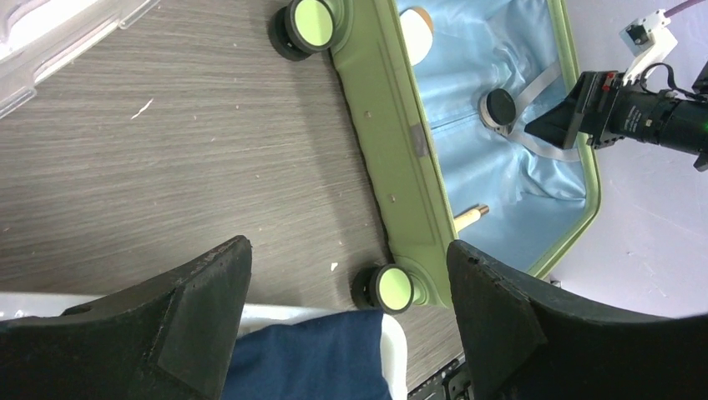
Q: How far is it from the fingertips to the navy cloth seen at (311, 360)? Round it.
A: approx 13 centimetres
